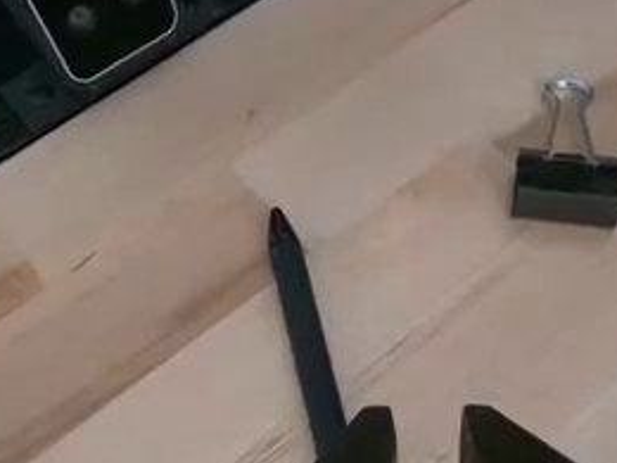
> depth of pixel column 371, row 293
The depth of pixel column 371, row 293 is 9.0 inches.
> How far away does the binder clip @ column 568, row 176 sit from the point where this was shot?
From the lens, the binder clip @ column 568, row 176 is about 9.0 inches away.
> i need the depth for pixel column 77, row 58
The photo places pixel column 77, row 58 at a depth of 10.0 inches.
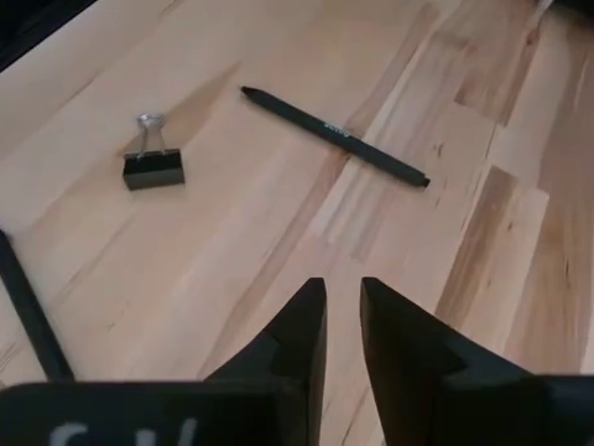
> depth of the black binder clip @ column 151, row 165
The depth of the black binder clip @ column 151, row 165 is 9.2 inches.
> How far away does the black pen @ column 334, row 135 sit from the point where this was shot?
From the lens, the black pen @ column 334, row 135 is about 10.4 inches away.
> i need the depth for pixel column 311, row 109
The photo places pixel column 311, row 109 at a depth of 11.0 inches.
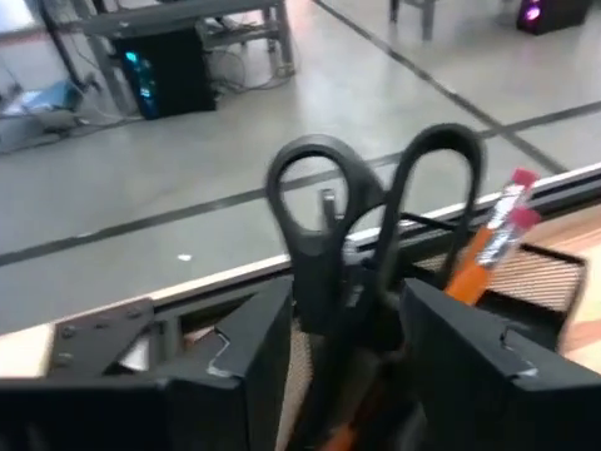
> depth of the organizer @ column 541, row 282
The depth of the organizer @ column 541, row 282 is 10.4 inches.
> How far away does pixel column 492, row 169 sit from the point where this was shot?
From the lens, pixel column 492, row 169 is about 71.8 inches away.
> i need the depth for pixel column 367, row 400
The photo places pixel column 367, row 400 at a depth of 5.5 inches.
